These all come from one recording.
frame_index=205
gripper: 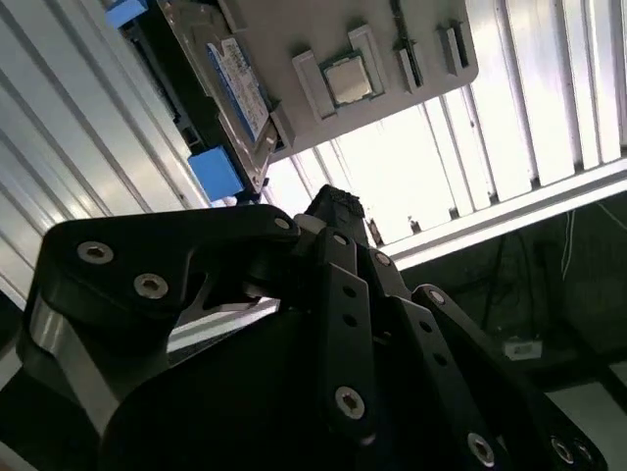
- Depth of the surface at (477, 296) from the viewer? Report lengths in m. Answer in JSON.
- {"estimate_m": 1.449}
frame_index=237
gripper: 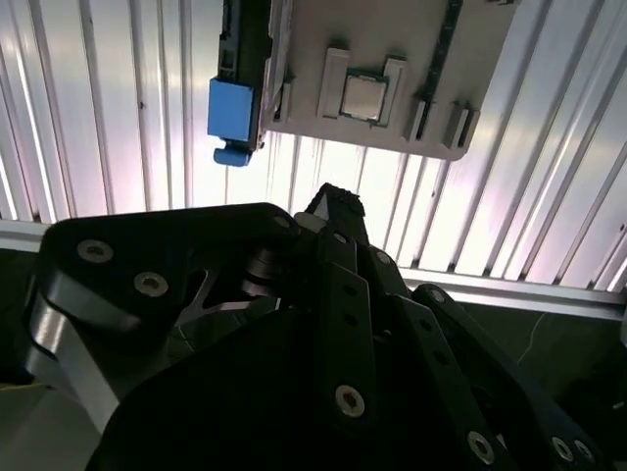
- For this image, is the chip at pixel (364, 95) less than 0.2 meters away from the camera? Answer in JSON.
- {"estimate": false}
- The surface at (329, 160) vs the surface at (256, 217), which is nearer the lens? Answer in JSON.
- {"estimate": "surface at (256, 217)"}
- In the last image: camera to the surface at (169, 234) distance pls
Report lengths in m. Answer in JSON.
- {"estimate_m": 0.086}
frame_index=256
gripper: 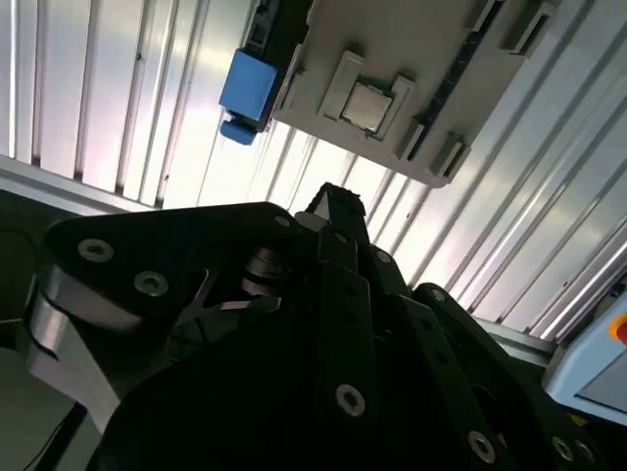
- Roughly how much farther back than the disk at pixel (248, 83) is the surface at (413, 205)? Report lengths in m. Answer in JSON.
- {"estimate_m": 0.204}
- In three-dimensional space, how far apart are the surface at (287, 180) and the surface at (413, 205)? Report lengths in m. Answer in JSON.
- {"estimate_m": 0.127}
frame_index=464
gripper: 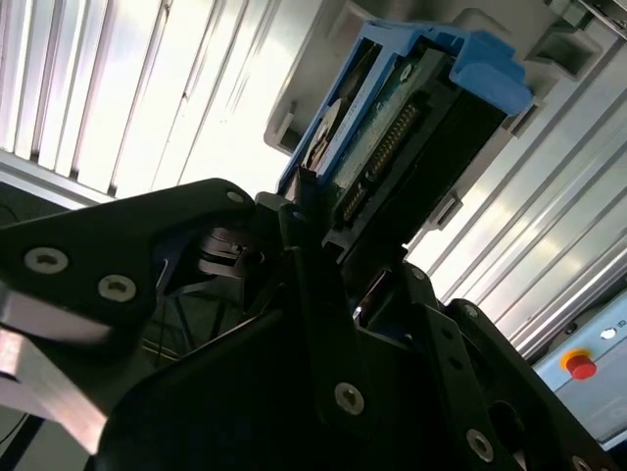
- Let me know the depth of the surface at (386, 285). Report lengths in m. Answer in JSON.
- {"estimate_m": 0.126}
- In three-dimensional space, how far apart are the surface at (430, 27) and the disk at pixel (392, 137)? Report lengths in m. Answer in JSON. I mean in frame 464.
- {"estimate_m": 0.044}
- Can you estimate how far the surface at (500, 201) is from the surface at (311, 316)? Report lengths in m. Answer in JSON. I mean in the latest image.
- {"estimate_m": 0.392}
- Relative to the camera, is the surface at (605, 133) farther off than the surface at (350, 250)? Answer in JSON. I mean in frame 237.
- {"estimate": true}
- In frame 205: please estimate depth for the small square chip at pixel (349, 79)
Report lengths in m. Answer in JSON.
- {"estimate_m": 0.311}
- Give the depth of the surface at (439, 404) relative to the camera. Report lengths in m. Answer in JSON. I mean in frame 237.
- {"estimate_m": 0.072}
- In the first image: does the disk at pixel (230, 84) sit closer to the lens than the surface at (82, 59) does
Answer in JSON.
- {"estimate": true}
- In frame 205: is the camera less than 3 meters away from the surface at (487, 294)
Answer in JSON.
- {"estimate": true}
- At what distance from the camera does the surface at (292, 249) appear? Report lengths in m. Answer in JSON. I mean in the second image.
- {"estimate_m": 0.111}
